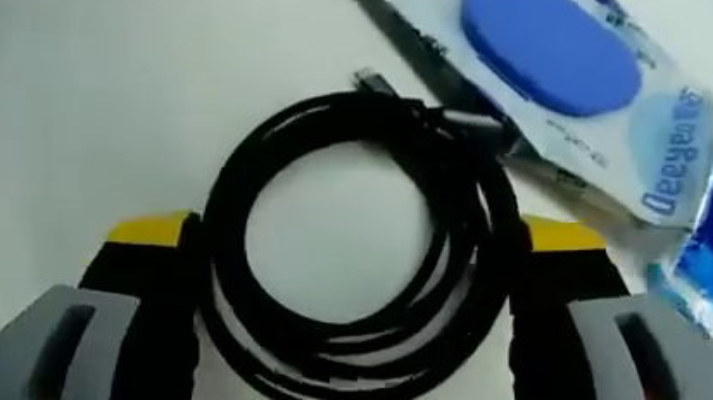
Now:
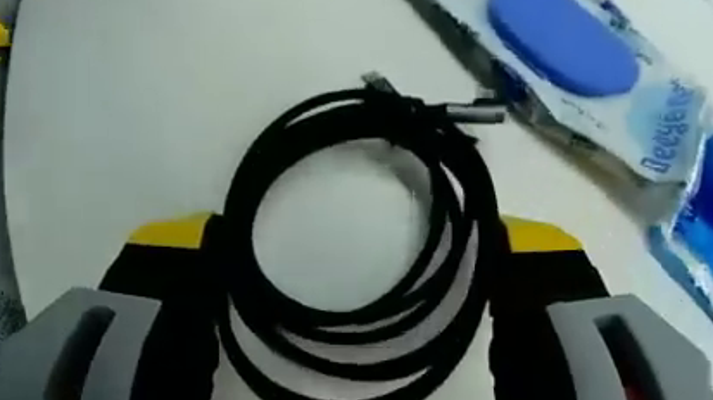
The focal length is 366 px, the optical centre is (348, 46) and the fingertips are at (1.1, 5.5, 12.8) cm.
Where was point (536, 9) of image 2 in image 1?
[518, 9]
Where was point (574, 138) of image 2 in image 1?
[560, 174]
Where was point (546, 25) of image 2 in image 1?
[530, 28]
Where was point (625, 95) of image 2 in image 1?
[624, 110]
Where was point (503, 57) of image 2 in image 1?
[476, 77]
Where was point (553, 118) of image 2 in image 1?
[535, 152]
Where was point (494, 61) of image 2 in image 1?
[466, 81]
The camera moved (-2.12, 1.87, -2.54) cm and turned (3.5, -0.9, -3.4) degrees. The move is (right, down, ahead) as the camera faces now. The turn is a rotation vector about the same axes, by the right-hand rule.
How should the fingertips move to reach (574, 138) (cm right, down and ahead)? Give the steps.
Same point in image 1: (560, 174)
Lens distortion: too large to triangulate
Depth: about 13.6 cm
Right of the camera: about 10.0 cm
Down from the camera: about 4.1 cm
Offset = (right, down, depth) - fingertips = (10.0, 4.1, 13.6) - (1.1, 5.5, 12.8) = (8.9, -1.4, 0.8) cm
Would closing now pinch that exact spot? no
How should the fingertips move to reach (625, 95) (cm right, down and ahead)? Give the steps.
Same point in image 1: (624, 110)
Lens distortion: too large to triangulate
Depth: about 15.5 cm
Right of the camera: about 15.0 cm
Down from the camera: about 2.7 cm
Offset = (right, down, depth) - fingertips = (15.0, 2.7, 15.5) - (1.1, 5.5, 12.8) = (13.9, -2.8, 2.7) cm
Would closing now pinch that exact spot? no
